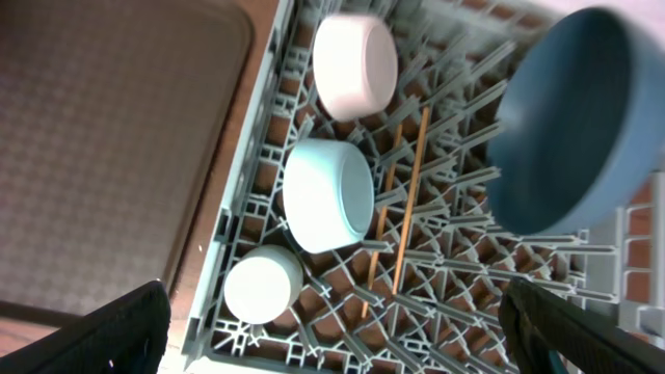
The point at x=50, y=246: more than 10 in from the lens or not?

yes

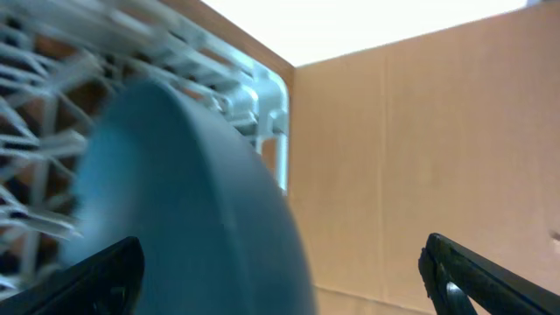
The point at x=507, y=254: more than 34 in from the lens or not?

no

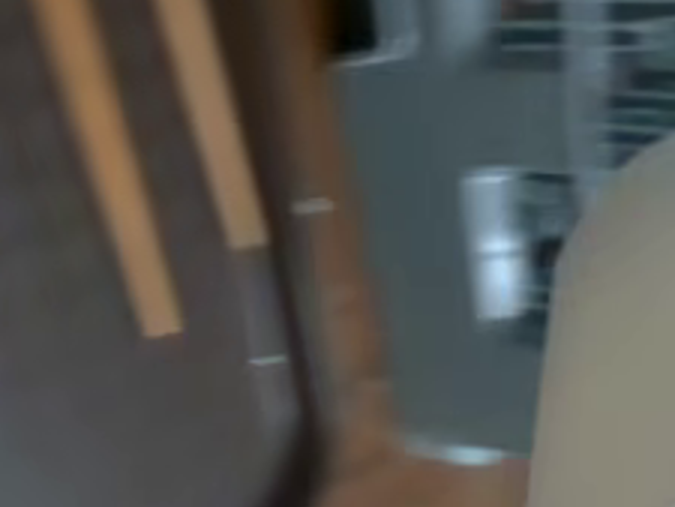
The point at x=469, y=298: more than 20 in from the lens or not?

no

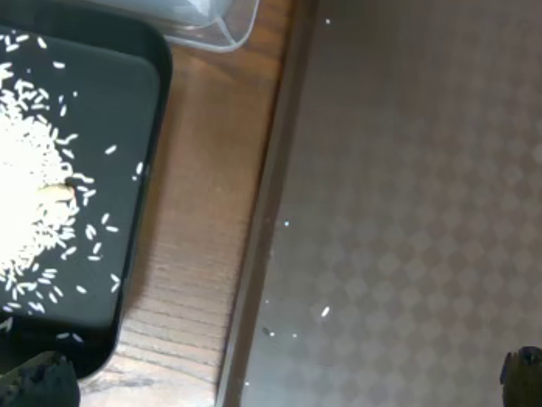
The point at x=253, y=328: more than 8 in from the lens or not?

yes

